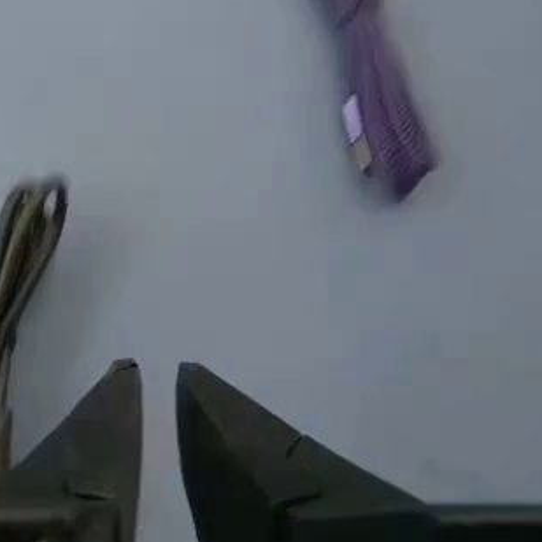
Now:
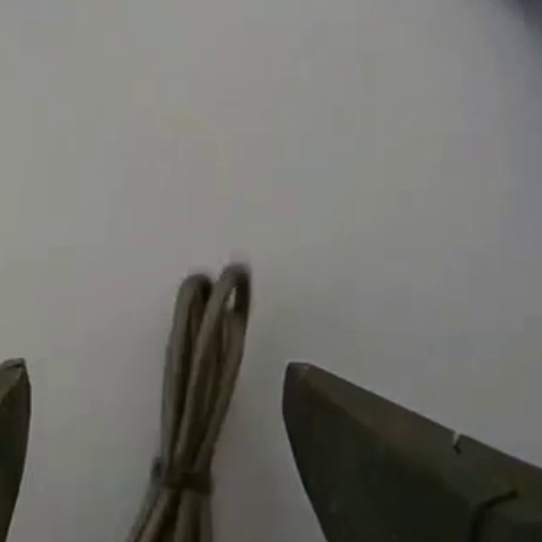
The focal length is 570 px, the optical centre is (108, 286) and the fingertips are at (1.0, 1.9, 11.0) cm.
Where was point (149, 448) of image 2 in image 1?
out of view
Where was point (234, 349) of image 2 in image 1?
[44, 243]
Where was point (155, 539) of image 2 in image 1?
out of view
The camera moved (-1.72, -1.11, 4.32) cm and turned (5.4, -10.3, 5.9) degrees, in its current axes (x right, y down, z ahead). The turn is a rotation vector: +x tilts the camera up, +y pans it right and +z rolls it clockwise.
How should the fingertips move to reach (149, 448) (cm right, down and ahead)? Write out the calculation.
In image 1: out of view, so can't triangulate
Depth ≈ 14.6 cm
Right of the camera = (x − centre x) × depth ÷ focal length = (149 − 108) × 14.6 ÷ 570 = 1.1 cm
Down from the camera = (y − centre y) × depth ÷ focal length = (448 − 286) × 14.6 ÷ 570 = 4.1 cm
Offset = (right, down, depth) − fingertips = (1.1, 4.1, 14.6) − (1.0, 1.9, 11.0) = (0.1, 2.2, 3.6) cm
Between the fingers? no
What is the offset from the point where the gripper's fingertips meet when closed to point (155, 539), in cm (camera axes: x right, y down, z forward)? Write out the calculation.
In image 1: out of view, so can't triangulate
Depth ≈ 12.5 cm
Right of the camera = (x − centre x) × depth ÷ focal length = (155 − 108) × 12.5 ÷ 570 = 1.0 cm
Down from the camera = (y − centre y) × depth ÷ focal length = (539 − 286) × 12.5 ÷ 570 = 5.5 cm
Offset = (right, down, depth) − fingertips = (1.0, 5.5, 12.5) − (1.0, 1.9, 11.0) = (0.0, 3.6, 1.5) cm
Between the fingers? no
